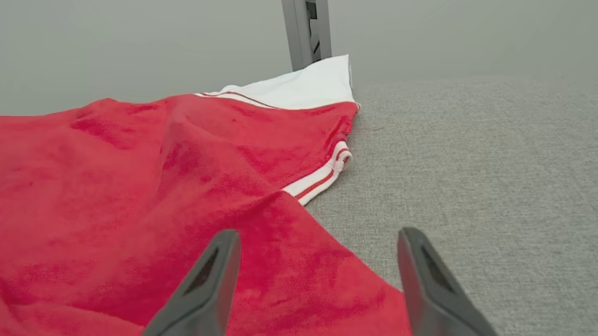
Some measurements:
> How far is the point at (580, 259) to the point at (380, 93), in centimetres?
21.6 centimetres
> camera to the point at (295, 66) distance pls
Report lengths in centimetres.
66.3 centimetres
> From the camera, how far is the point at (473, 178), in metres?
0.214 metres
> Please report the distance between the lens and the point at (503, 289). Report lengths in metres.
0.152 metres
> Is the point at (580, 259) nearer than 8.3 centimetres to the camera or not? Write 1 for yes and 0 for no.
0
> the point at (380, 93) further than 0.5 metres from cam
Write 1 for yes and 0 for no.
0
